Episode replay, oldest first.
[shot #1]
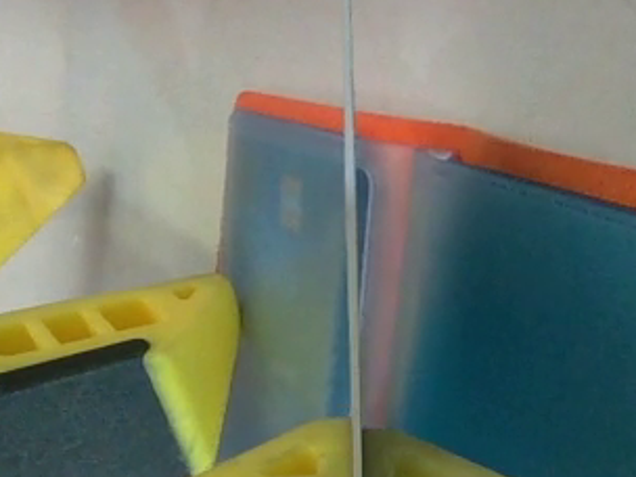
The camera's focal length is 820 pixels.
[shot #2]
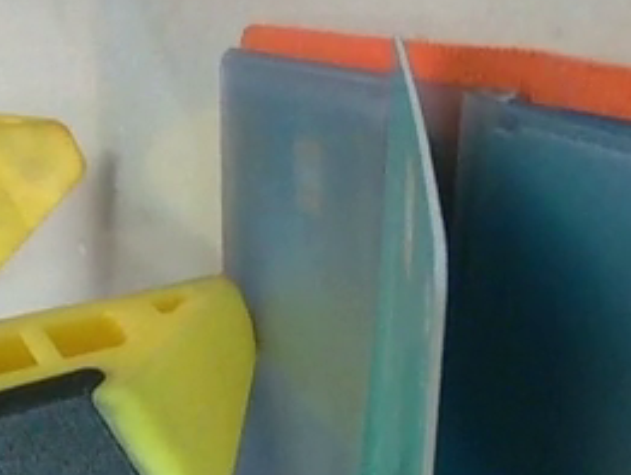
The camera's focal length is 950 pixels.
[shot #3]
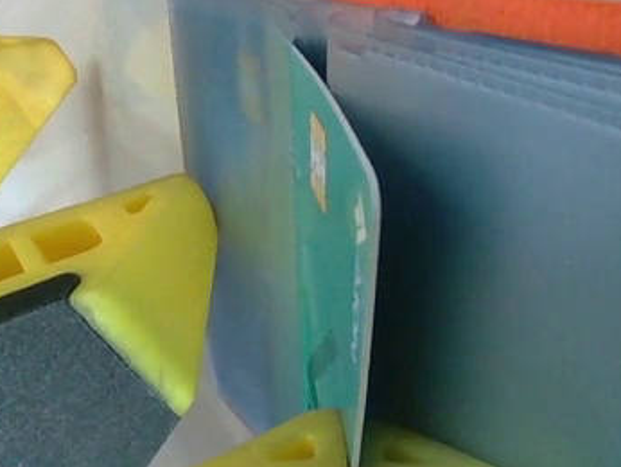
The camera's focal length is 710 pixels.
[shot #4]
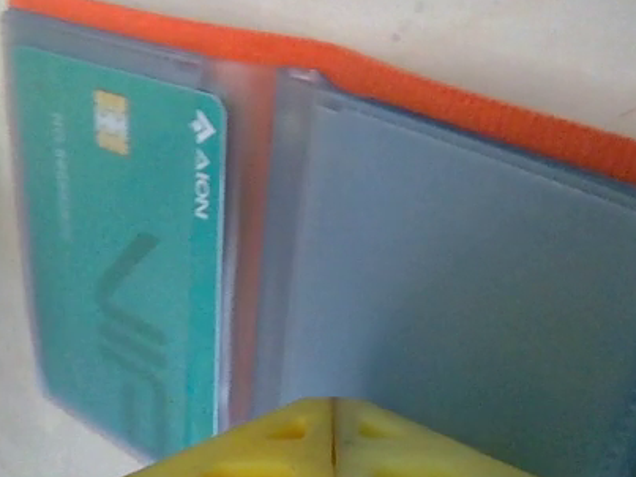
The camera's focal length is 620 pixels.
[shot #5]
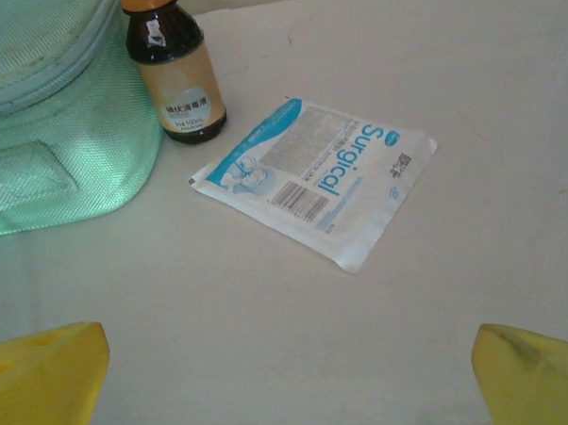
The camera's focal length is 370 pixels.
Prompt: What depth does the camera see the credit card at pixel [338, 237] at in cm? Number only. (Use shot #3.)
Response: 8.9

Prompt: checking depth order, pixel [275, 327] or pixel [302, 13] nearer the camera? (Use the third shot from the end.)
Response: pixel [302, 13]

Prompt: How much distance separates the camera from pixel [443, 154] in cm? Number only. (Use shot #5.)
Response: 20.8

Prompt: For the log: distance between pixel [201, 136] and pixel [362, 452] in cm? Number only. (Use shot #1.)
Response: 14.1

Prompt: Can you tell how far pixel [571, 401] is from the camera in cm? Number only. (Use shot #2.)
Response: 9.1

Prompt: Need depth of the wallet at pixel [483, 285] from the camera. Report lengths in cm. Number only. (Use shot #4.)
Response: 9.5

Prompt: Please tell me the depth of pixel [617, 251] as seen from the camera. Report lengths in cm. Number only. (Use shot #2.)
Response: 8.4

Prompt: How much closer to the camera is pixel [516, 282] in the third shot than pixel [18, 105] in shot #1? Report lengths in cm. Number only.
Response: 28.2

